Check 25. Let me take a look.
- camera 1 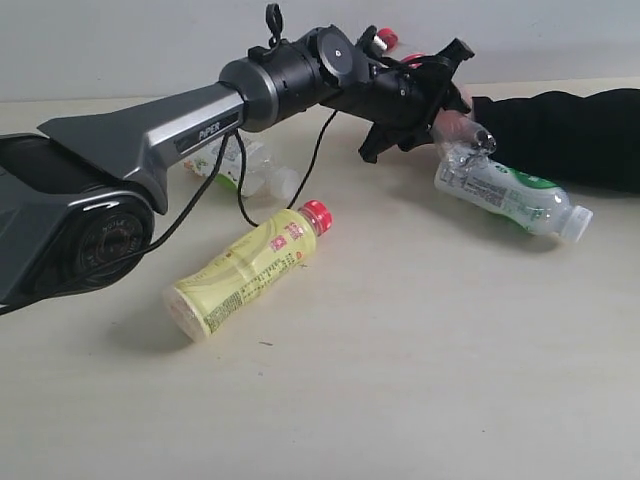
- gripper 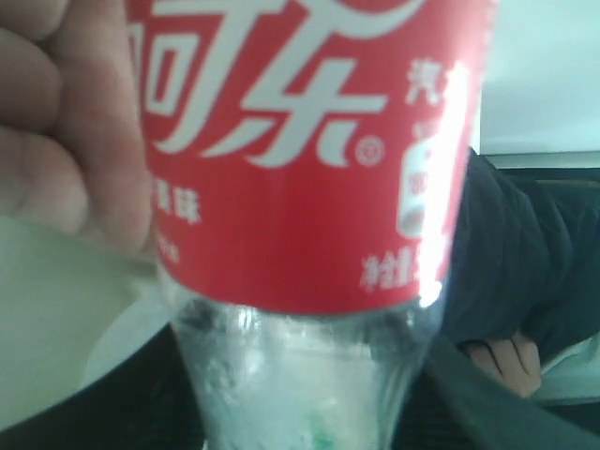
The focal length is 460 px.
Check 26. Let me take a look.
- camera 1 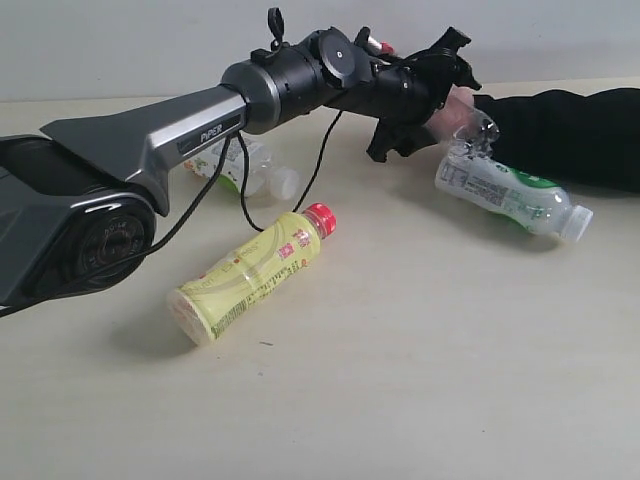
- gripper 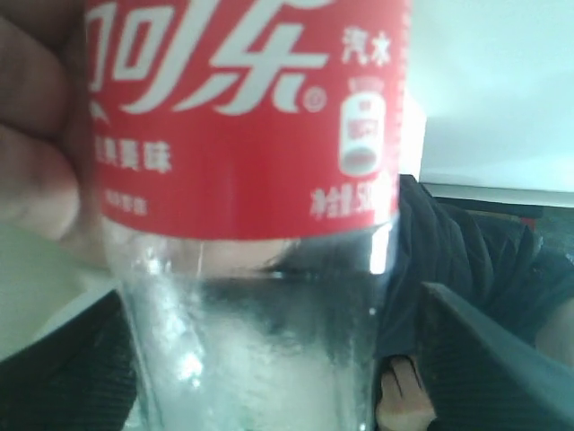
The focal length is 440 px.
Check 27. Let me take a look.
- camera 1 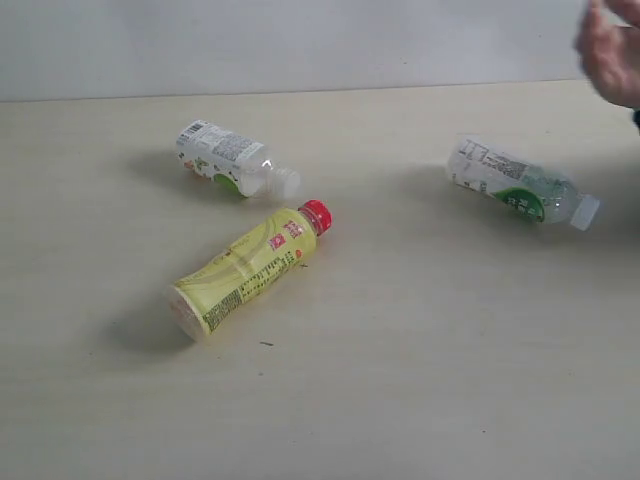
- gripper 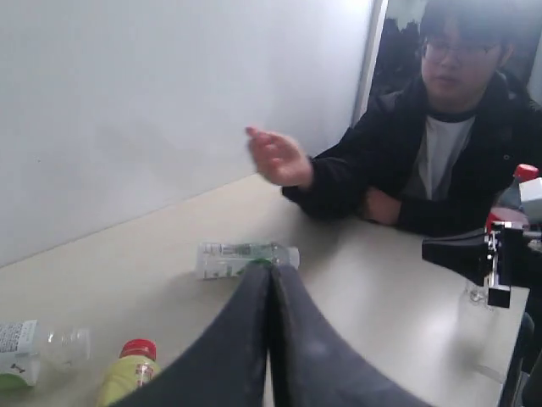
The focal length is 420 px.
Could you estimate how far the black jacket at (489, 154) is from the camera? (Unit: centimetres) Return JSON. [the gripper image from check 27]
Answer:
{"answer_cm": 88.1}
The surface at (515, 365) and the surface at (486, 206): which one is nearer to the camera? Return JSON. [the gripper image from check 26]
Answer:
{"answer": "surface at (515, 365)"}
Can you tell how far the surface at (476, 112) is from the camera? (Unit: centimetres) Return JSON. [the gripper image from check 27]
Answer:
{"answer_cm": 86.9}
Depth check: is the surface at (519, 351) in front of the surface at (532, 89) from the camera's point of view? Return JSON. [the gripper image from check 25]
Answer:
{"answer": true}
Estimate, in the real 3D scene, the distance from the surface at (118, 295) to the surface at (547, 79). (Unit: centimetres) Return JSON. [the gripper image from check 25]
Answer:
{"answer_cm": 64.0}
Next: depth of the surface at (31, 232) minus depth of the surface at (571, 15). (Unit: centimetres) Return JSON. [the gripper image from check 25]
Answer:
{"answer_cm": -33.0}
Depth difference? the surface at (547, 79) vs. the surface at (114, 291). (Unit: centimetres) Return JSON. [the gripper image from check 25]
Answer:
{"answer_cm": 44.3}
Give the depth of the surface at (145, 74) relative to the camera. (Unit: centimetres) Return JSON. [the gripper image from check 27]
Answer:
{"answer_cm": 78.9}
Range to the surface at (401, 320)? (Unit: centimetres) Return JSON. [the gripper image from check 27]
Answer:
{"answer_cm": 65.8}
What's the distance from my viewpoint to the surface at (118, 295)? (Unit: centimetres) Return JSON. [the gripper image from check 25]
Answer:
{"answer_cm": 19.2}
